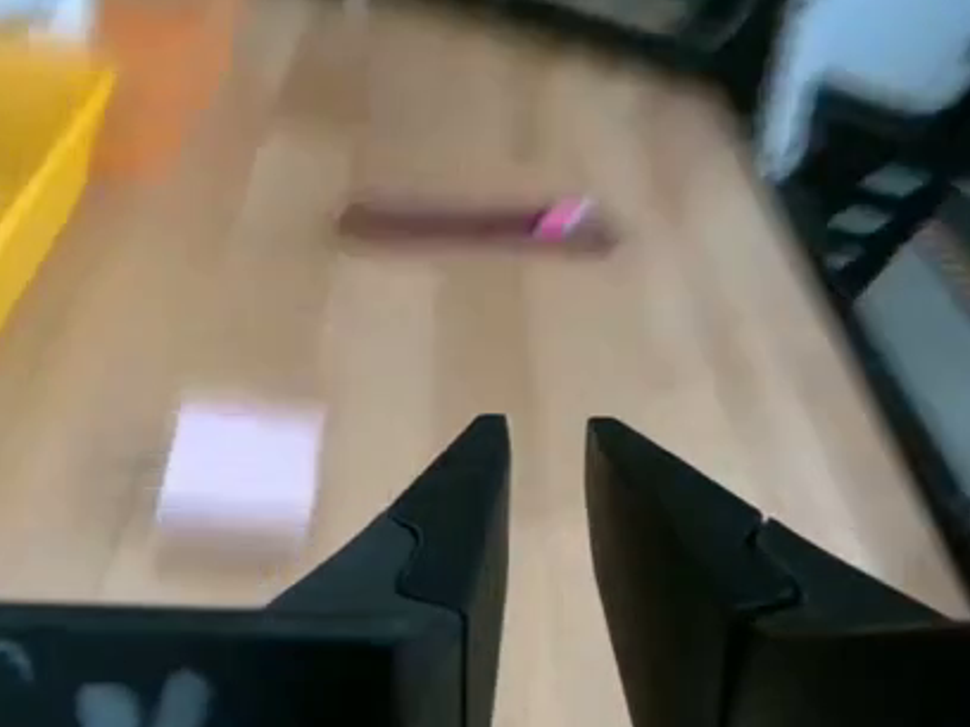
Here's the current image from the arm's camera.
Operator: i wonder if the pink block at <243, 462> is wider than 0.027 meters
(A) No
(B) Yes
Robot: (B) Yes
Operator: How far does the camera sit from the pink block at <243, 462>?
(A) 0.218 meters
(B) 0.755 meters
(C) 0.406 meters
(D) 1.404 meters
Robot: (A) 0.218 meters
